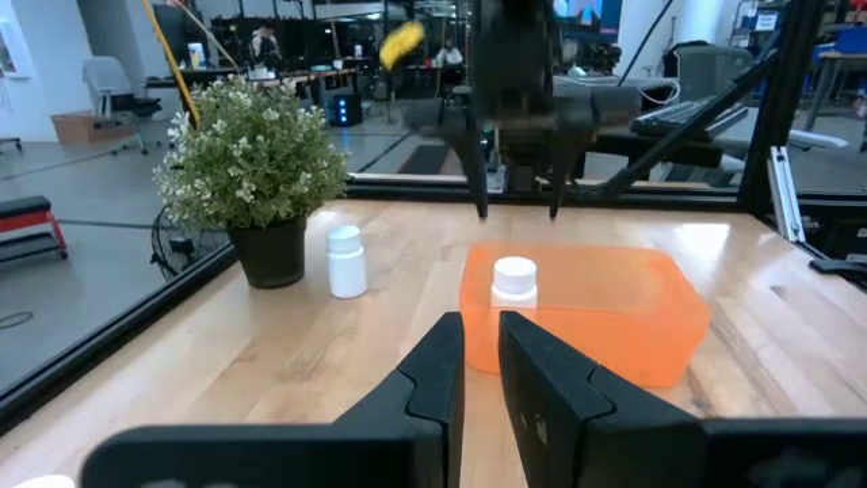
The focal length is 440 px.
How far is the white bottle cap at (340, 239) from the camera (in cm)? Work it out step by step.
Actual size ≈ 3.4 cm
Opposite edges: (327, 239), (361, 239)
Size in pixels = 361 - 327 = 34 px
Depth = focal length · actual size / size in pixels = 440 · 3.4 / 34 = 44.0 cm
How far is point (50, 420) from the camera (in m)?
0.31
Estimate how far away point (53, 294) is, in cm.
188.5
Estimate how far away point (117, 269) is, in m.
2.10
